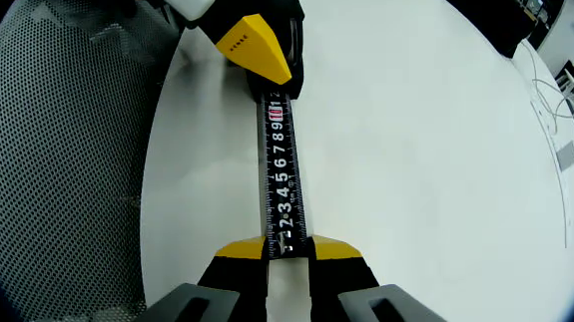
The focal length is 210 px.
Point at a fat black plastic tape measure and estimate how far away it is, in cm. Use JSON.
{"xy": [287, 234], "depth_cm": 11.5}
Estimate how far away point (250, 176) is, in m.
0.146
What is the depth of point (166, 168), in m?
0.150
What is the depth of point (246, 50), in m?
0.115
